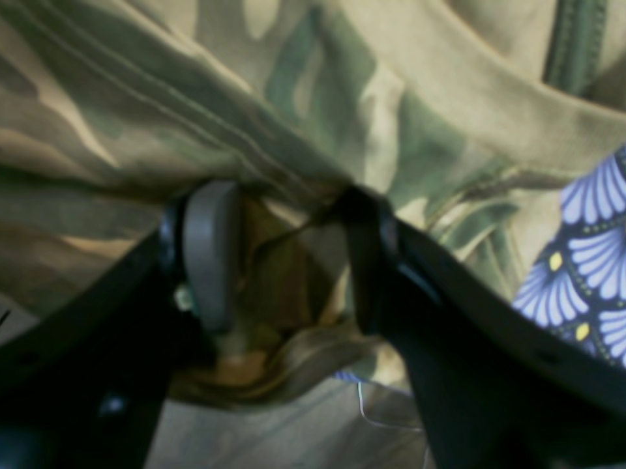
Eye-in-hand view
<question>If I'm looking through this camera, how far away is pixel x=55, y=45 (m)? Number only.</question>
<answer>0.084</answer>
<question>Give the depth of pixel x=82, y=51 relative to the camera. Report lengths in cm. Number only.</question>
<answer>8.4</answer>
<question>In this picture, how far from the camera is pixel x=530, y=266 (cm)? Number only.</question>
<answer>11.4</answer>
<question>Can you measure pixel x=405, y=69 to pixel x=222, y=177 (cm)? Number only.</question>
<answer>5.2</answer>
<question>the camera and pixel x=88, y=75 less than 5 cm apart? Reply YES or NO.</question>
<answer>NO</answer>
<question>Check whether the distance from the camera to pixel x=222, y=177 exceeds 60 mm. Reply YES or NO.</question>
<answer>YES</answer>
